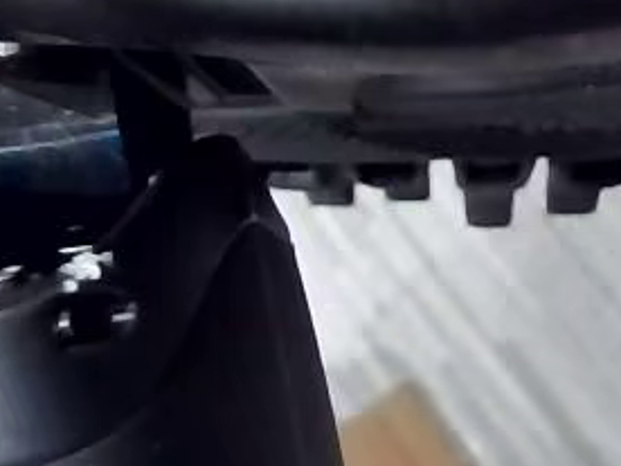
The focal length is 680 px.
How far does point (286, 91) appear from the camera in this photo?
2.85 inches

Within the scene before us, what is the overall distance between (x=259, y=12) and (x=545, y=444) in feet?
3.031

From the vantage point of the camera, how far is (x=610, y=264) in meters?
0.711

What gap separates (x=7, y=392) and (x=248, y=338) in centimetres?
2.2

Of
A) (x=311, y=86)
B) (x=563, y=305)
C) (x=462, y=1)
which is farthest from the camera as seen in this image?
(x=563, y=305)

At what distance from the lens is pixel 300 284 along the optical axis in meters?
0.079

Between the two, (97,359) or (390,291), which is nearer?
(97,359)

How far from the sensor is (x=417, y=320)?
936 mm

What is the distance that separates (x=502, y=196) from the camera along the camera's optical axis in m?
0.110

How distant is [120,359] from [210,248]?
0.049 ft

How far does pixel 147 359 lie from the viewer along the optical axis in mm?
52

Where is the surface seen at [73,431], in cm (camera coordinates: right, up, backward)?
(-1.6, -1.4, -4.8)

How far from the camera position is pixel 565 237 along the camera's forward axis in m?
0.734

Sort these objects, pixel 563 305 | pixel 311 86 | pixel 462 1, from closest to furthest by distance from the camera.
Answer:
1. pixel 462 1
2. pixel 311 86
3. pixel 563 305

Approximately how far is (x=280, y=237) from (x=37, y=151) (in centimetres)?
2.5

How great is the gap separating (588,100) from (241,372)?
1.77 inches

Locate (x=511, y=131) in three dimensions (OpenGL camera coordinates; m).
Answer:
(0.024, 0.012, -0.081)

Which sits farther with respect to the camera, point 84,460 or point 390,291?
point 390,291

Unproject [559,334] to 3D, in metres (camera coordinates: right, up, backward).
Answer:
(0.298, -0.122, -0.788)

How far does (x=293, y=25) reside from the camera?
52mm

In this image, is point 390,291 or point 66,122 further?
point 390,291

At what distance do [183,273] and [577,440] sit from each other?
0.885m

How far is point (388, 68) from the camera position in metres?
0.056
